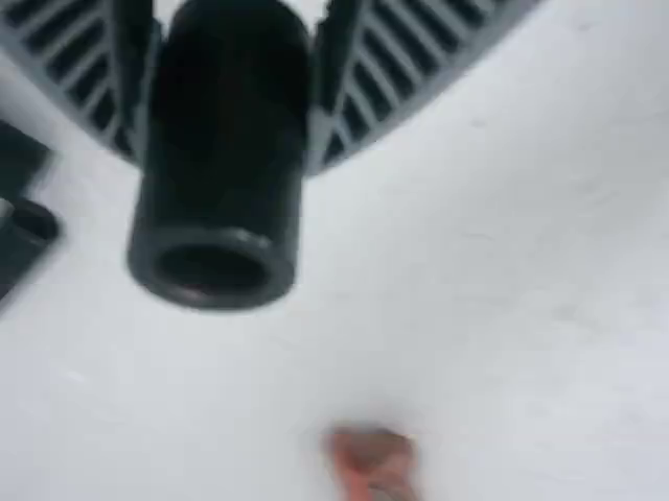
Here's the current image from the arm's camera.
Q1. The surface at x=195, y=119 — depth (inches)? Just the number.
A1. 4.1

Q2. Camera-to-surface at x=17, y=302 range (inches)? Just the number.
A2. 12.5

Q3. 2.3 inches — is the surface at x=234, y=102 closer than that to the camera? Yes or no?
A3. No

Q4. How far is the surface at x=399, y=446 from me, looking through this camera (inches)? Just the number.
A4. 9.0

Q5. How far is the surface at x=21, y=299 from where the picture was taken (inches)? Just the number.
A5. 12.6

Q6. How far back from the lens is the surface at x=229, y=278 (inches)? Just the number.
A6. 4.5

